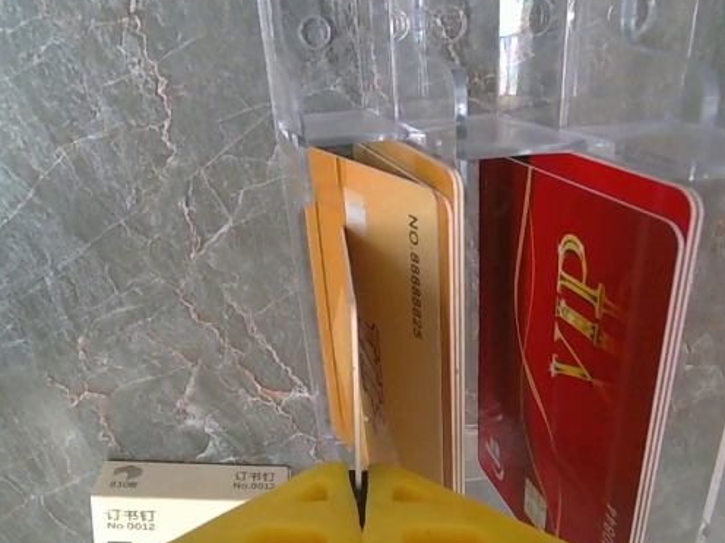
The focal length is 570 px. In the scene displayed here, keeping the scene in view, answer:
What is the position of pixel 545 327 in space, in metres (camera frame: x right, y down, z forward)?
(0.034, 0.011, 0.107)

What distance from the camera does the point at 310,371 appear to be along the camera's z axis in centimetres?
16.5

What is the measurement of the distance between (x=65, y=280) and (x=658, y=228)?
0.446 ft

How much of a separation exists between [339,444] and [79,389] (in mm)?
77

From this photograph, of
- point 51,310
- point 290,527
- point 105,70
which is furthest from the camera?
point 51,310

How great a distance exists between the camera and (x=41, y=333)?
15.1 cm

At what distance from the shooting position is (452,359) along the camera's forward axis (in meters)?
0.10

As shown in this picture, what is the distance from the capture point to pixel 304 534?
0.07 metres

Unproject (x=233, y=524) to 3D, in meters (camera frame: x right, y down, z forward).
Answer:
(-0.016, 0.031, 0.070)

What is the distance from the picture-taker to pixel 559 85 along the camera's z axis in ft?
0.46

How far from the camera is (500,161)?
0.363ft

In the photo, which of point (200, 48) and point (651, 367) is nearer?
point (651, 367)

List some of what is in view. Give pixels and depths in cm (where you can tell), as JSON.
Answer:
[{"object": "thin gold credit card", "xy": [355, 356]}, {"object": "white labelled box", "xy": [186, 515], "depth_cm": 16.3}, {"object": "clear organiser", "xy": [332, 108]}]

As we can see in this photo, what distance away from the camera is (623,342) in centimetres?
8.7

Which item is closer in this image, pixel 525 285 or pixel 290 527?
pixel 290 527

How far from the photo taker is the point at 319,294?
153 millimetres

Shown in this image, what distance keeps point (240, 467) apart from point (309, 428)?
0.97 inches

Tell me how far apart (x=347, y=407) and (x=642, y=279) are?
3.93 inches
